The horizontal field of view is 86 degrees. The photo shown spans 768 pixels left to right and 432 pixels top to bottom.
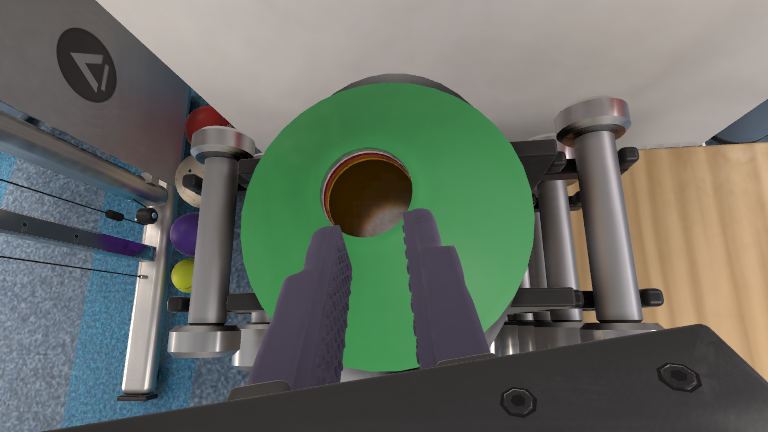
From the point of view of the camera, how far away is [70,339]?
5.097ft

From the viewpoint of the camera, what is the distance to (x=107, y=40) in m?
1.246

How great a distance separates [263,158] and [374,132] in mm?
93

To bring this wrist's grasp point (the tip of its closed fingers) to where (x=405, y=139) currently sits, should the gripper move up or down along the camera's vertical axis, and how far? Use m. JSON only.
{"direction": "up", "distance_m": 0.050}

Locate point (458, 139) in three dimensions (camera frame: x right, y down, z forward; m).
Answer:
(0.043, -0.044, 0.238)

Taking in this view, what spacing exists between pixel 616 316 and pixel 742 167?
2.363ft

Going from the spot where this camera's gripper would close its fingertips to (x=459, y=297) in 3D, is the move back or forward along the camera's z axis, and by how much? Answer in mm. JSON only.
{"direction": "back", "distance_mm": 55}

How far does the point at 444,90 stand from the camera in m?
0.292

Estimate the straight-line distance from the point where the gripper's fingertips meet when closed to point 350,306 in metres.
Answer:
0.080

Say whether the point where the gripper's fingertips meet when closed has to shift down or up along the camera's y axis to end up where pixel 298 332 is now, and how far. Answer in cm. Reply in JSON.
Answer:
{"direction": "down", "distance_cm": 1.8}

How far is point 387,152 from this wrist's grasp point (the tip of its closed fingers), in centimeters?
7.6

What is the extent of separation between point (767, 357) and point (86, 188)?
2153mm

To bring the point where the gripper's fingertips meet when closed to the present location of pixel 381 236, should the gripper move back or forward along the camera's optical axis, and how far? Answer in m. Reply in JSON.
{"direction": "forward", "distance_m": 0.050}

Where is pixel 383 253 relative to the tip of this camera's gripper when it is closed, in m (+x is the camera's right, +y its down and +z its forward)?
(0.002, 0.009, 0.052)

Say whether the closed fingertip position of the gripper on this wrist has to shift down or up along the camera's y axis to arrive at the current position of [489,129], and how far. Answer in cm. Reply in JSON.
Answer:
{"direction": "up", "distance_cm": 6.3}

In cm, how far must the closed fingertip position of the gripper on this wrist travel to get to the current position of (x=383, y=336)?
9.2

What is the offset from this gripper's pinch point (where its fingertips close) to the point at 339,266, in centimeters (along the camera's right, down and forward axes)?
(-1.2, 0.7, -1.8)

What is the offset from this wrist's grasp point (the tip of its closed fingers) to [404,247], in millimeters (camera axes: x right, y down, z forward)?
(13, 6, 52)

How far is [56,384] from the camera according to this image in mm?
1518

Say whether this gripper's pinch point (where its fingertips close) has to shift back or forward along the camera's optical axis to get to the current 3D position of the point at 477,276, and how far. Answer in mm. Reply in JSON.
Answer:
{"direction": "forward", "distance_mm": 71}
